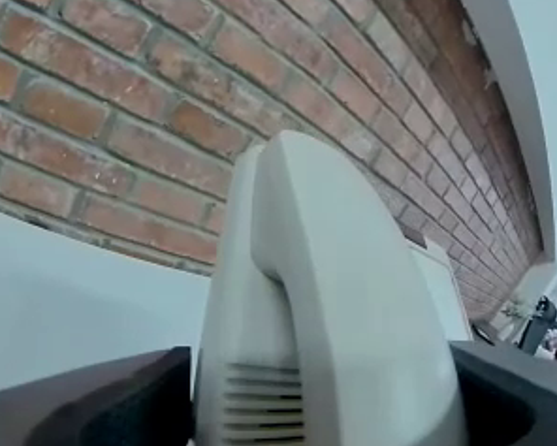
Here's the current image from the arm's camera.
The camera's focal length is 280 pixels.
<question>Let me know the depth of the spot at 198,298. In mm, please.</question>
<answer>The depth is 453 mm.</answer>
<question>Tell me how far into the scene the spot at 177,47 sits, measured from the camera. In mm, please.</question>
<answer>Around 325 mm.</answer>
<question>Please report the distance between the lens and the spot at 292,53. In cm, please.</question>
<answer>Depth: 38.4 cm.</answer>
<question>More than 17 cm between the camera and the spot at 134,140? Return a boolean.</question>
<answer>true</answer>
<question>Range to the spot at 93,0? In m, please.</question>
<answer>Approximately 0.256 m.</answer>
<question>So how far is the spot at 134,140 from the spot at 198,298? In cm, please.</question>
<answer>They're about 25.9 cm apart.</answer>
